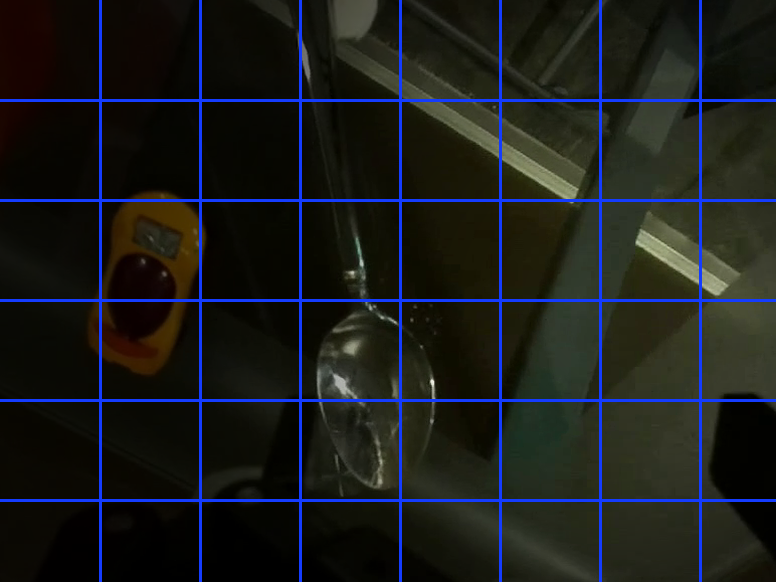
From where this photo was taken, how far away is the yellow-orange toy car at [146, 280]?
About 24.8cm

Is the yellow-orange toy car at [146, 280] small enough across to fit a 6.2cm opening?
Yes

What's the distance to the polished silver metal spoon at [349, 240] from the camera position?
About 24.9cm

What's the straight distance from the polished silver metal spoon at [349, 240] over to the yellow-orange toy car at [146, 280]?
About 7.0cm

